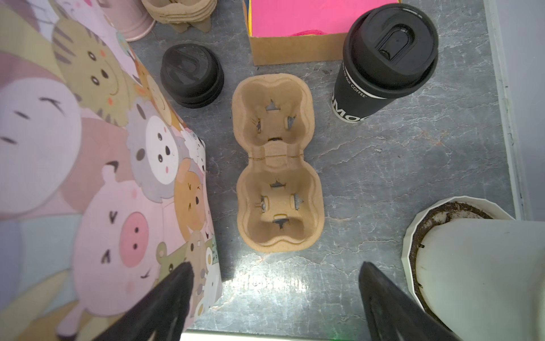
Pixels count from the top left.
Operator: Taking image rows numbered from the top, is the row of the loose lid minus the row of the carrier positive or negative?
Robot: negative
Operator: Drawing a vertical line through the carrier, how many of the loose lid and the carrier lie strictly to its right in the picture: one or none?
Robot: none
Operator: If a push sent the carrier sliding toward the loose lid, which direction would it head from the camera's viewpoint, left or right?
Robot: left
